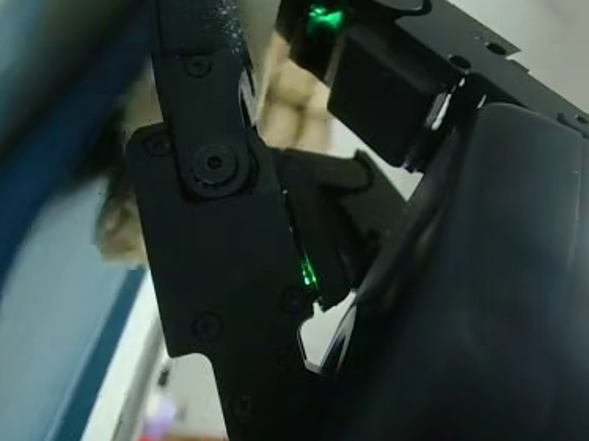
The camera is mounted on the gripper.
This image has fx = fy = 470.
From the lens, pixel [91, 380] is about 23.8 centimeters away.
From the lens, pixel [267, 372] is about 7.0 centimeters away.
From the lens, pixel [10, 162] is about 9.9 centimeters away.
